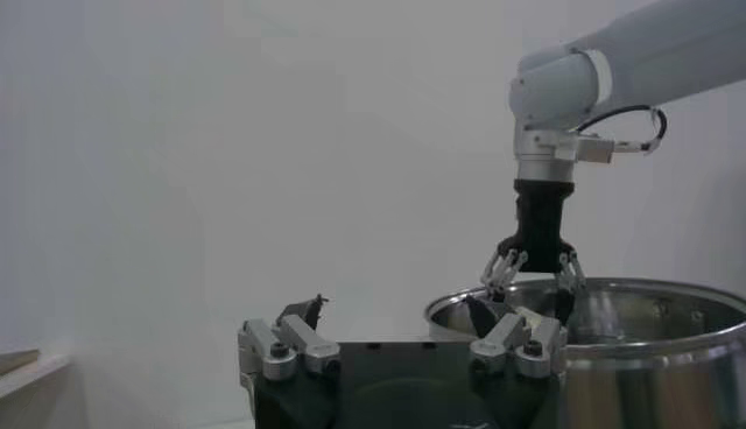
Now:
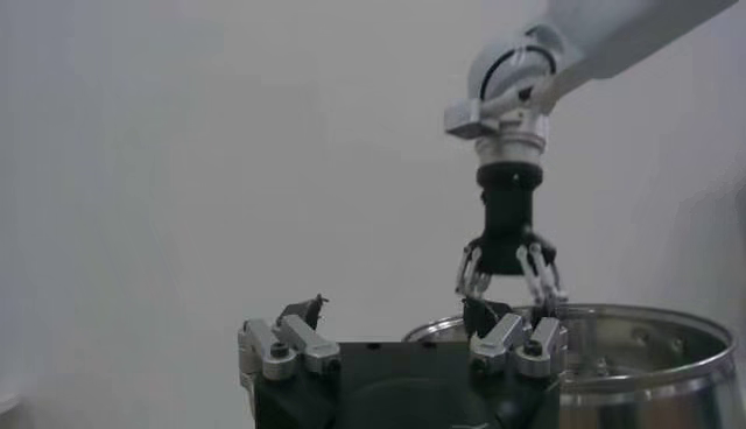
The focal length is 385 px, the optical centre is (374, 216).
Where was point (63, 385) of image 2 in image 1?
[106, 348]
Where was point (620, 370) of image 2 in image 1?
[640, 336]
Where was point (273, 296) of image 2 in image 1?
[297, 268]
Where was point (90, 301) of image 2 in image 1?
[126, 271]
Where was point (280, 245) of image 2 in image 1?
[303, 218]
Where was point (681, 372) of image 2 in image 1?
[699, 341]
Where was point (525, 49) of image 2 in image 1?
moved
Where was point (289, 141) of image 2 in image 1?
[310, 116]
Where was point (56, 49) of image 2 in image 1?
[82, 27]
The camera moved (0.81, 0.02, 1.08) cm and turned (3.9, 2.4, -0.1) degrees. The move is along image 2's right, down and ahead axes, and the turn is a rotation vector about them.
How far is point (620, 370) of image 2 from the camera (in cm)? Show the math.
Match in image 1: (640, 336)
Lens distortion: small
With the camera's turn undone = (640, 336) rotated by (-3.9, -2.4, 0.1) degrees = (622, 362)
Shift in y = 362 - 370 = -8 px, too small to triangulate
Depth ≈ 42.6 cm
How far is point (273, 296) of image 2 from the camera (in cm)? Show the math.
Match in image 1: (297, 268)
Lens distortion: small
With the camera's turn undone = (297, 268) rotated by (-3.9, -2.4, 0.1) degrees = (279, 295)
Shift in x = 279 - 273 = 6 px, too small to triangulate
Depth ≈ 68.5 cm
